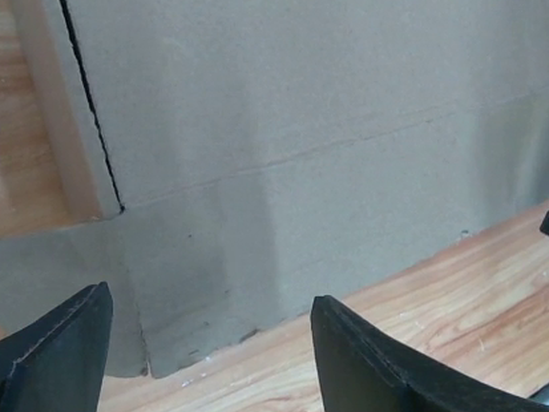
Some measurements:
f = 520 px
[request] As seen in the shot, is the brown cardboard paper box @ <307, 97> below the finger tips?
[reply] no
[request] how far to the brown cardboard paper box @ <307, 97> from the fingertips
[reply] 8.0 centimeters
